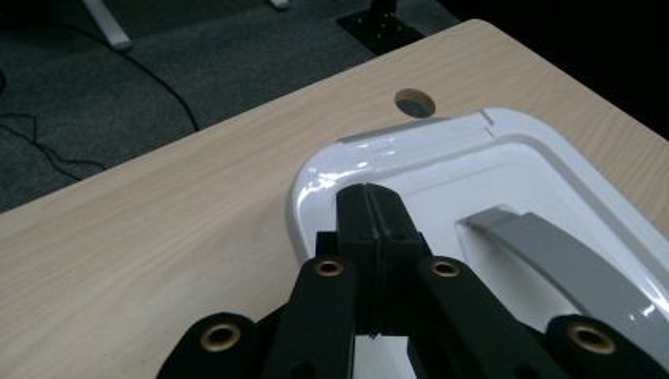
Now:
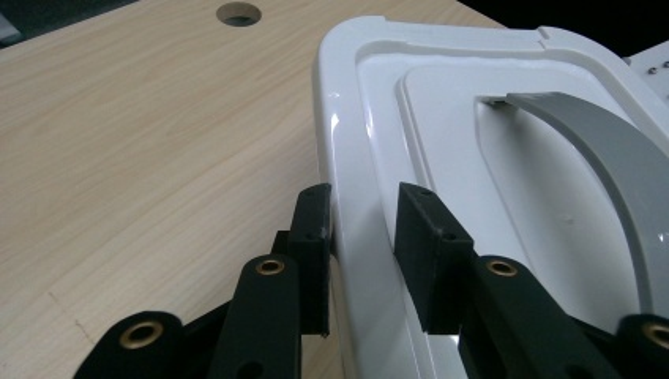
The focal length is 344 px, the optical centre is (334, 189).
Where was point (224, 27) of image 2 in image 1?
[403, 116]
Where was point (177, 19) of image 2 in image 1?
[361, 103]
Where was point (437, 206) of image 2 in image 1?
on the gripper
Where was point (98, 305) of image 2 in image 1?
out of view
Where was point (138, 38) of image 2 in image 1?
[330, 122]
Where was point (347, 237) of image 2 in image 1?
out of view
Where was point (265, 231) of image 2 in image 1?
hidden
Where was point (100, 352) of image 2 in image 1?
on the gripper
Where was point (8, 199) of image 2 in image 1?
[247, 293]
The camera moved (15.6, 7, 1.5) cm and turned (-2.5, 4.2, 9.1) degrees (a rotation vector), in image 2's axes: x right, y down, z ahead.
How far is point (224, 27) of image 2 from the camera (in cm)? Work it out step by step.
In image 1: (403, 116)
Lens distortion: small
Corrected for the turn = (403, 116) rotated by (2.5, -4.2, -9.1) degrees = (364, 93)
Parallax in x = 364 - 224 = 140 px
Pixels from centre = 364 - 334 = 30 px
Depth = (focal length * move right - pixels from centre * move ahead) / parallax = (344 * 15.6 - 30 * 1.5) / 140 = (5366.4 - 45) / 140 = 5321.4 / 140 = 38.0 cm
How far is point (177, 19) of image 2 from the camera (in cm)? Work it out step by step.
In image 1: (361, 103)
Lens distortion: small
Corrected for the turn = (361, 103) rotated by (2.5, -4.2, -9.1) degrees = (321, 86)
Parallax in x = 321 - 177 = 144 px
Pixels from centre = 321 - 334 = -13 px
Depth = (focal length * move right - pixels from centre * move ahead) / parallax = (344 * 15.6 - (-13) * 1.5) / 144 = (5366.4 - (-19.5)) / 144 = 5385.9 / 144 = 37.4 cm
